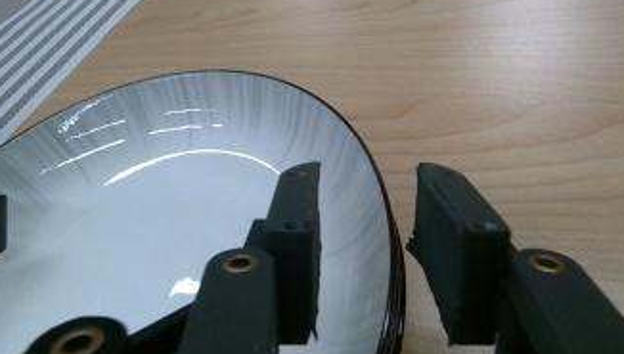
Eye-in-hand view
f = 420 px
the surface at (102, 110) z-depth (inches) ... 7.2
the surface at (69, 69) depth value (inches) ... 12.5
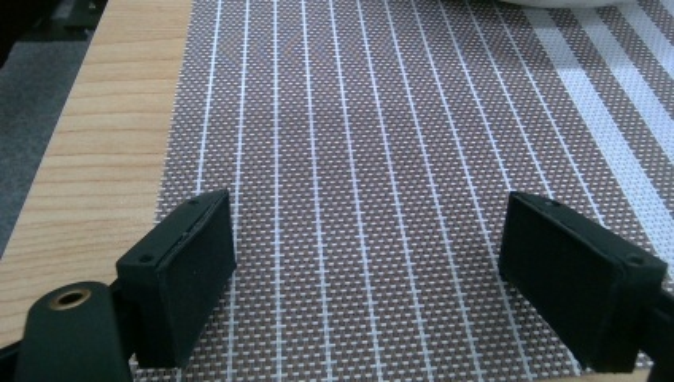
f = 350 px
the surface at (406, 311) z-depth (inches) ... 3.7
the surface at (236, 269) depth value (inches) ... 4.0
